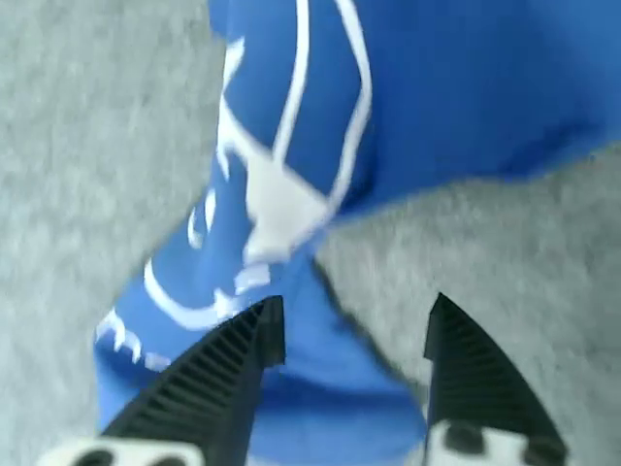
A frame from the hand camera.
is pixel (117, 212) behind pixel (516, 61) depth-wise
Yes
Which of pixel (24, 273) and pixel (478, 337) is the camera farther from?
Pixel (24, 273)
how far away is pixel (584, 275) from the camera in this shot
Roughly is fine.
18 centimetres
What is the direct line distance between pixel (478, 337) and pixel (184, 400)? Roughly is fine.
7 centimetres
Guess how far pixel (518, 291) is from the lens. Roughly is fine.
18 centimetres
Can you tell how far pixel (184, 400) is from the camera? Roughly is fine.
9 centimetres
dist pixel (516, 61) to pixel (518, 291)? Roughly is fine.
9 centimetres
